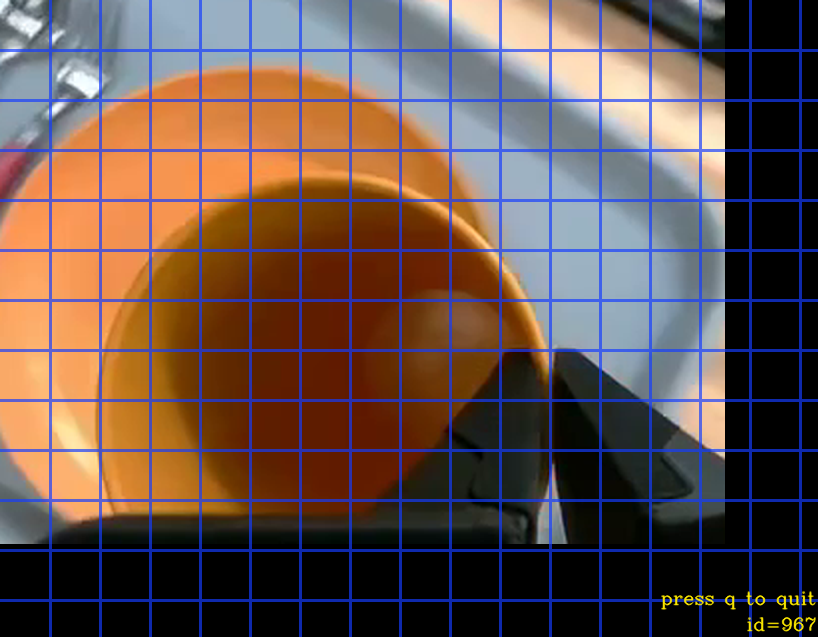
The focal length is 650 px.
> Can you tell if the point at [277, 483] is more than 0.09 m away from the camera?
yes
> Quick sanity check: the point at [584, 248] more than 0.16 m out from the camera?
yes
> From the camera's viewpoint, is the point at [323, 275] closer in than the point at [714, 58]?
yes
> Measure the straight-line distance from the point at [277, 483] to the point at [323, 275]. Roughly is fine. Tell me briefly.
About 0.05 m, straight-line.
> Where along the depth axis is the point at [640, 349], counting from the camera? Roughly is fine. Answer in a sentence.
The depth is 0.36 m.
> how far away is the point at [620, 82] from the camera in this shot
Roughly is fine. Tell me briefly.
Looks like 0.39 m.
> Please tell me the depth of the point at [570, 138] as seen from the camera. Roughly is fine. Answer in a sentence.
It's roughly 0.38 m from the lens.
